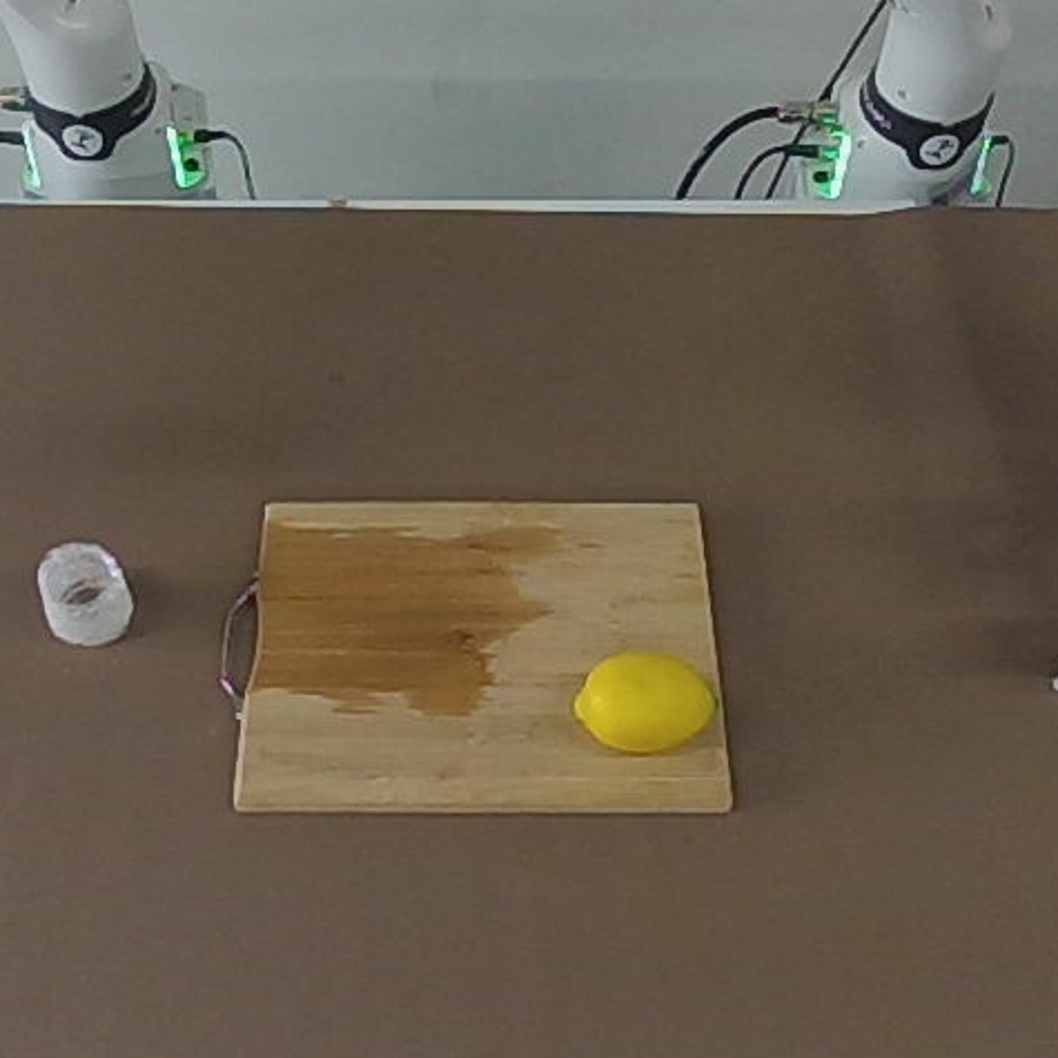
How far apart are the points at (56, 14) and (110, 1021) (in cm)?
83.7
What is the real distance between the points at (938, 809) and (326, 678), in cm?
42.3
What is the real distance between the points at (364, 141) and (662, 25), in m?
0.46
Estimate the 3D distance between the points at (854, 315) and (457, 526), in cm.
41.1
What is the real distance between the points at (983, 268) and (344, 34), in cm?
98.8
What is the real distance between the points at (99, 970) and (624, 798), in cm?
34.8
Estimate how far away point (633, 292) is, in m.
1.19
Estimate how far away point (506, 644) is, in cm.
96.5
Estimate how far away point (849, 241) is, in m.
1.23
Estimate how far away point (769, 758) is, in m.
0.93
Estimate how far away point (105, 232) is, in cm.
122.1
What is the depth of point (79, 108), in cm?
127.4
